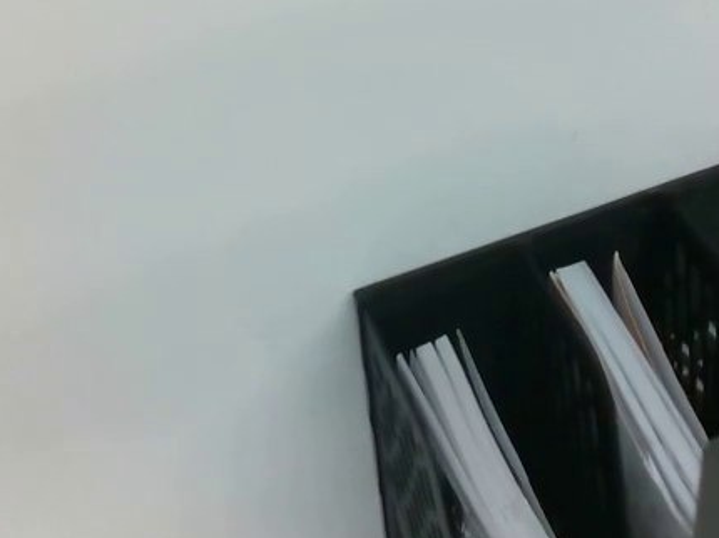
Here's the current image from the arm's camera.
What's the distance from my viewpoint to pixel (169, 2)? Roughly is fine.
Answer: 0.33 meters.
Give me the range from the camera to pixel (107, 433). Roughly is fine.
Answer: 0.46 meters.
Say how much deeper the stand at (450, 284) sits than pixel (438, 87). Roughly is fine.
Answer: 0.06 meters.
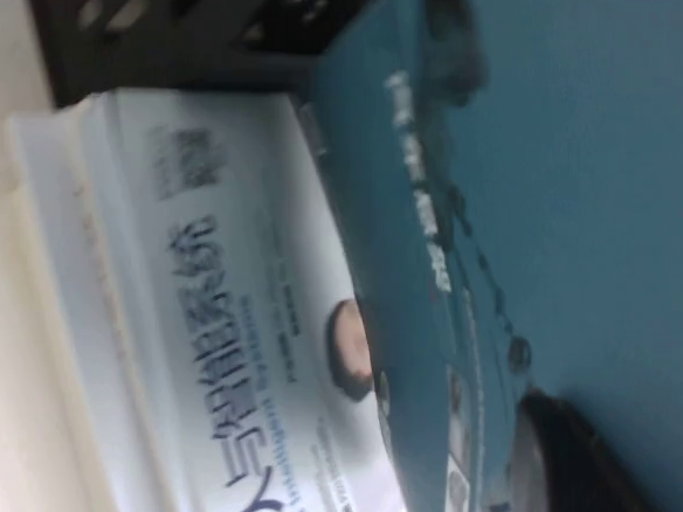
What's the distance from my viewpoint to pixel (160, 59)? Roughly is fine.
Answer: 0.27 meters.
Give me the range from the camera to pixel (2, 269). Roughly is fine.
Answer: 0.27 meters.
